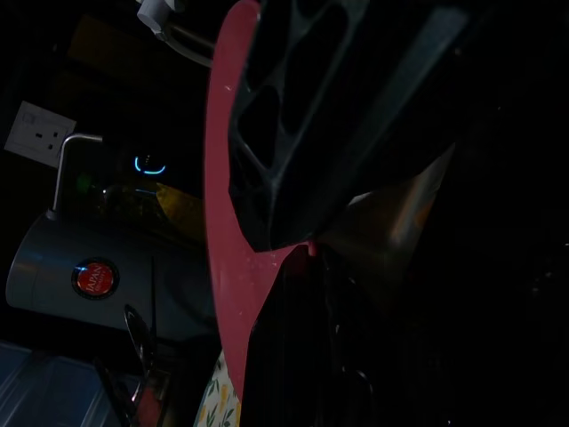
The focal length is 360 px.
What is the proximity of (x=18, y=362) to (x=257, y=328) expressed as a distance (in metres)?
0.572

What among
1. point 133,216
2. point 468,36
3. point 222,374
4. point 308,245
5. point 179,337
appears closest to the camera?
point 468,36

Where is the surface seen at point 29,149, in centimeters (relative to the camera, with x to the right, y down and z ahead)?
(-40.4, -10.7, 56.4)

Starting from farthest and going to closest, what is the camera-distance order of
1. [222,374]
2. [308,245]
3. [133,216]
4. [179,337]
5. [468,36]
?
[133,216], [179,337], [222,374], [308,245], [468,36]

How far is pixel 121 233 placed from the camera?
1.480ft

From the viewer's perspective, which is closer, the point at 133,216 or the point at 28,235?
the point at 28,235

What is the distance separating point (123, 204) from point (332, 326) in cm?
55.0

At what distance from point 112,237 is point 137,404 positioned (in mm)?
201

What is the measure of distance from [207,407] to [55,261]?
243 millimetres

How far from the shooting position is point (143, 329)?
0.358 meters

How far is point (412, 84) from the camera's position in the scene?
53mm

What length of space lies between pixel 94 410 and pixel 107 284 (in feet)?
0.651

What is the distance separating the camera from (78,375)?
51.0cm

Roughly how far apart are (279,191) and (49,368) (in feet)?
1.910

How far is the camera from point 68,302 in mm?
414

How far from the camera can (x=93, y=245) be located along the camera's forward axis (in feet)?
1.392

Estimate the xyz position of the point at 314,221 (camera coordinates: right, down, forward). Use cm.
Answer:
(0.6, 0.1, 6.8)

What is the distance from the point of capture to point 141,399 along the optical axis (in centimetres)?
33.0

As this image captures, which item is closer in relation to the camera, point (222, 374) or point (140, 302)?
point (222, 374)

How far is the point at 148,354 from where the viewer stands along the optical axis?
1.154 feet

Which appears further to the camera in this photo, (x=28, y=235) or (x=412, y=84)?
(x=28, y=235)

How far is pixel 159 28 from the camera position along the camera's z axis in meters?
0.416

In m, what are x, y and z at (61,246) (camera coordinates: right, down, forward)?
(-0.257, 0.036, 0.411)
